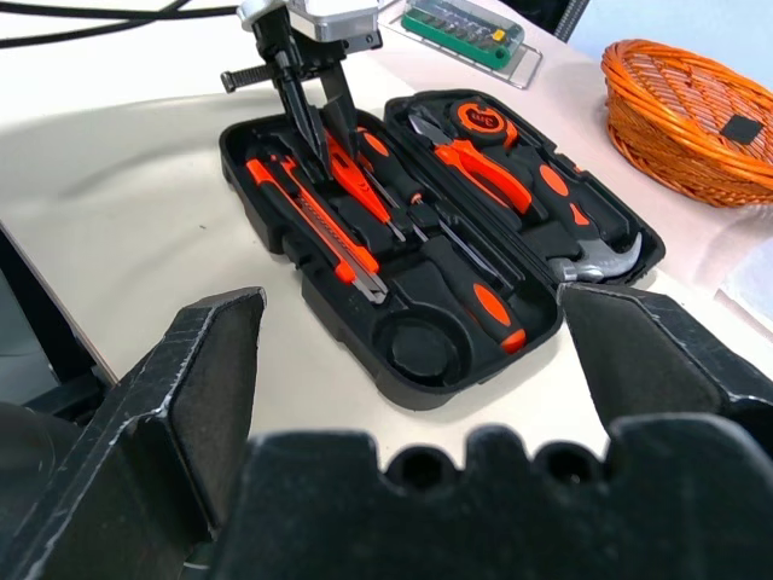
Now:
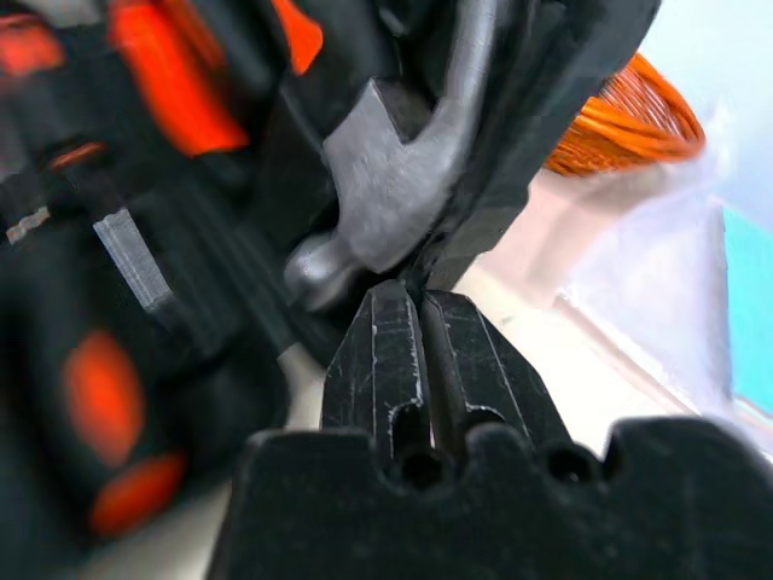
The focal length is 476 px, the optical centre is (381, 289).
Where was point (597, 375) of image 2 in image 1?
[747, 340]
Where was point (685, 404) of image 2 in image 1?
out of view
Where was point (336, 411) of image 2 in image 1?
on the gripper
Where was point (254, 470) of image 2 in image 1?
on the gripper
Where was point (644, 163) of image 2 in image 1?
out of view
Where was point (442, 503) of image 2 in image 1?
on the gripper
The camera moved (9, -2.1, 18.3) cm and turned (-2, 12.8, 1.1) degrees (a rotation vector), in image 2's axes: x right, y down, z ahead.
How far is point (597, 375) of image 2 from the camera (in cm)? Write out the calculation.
Match in image 1: (747, 340)
Lens distortion: small
Without the rotation = (747, 340) rotated by (2, -12.8, -1.1) degrees = (600, 313)
Shift in y = 313 - 375 = -62 px
Pixels from centre = 313 - 289 = 24 px
Depth = (focal length × move down - pixels from centre × move ahead) / shift = (476 × (-2.1) - 24 × 18.3) / (-62) = (-999.6 - 439.2) / (-62) = -1438.8 / (-62) = 23.2 cm
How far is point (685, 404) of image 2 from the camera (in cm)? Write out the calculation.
Match in image 1: out of view, so can't triangulate
Depth ≈ 24.0 cm
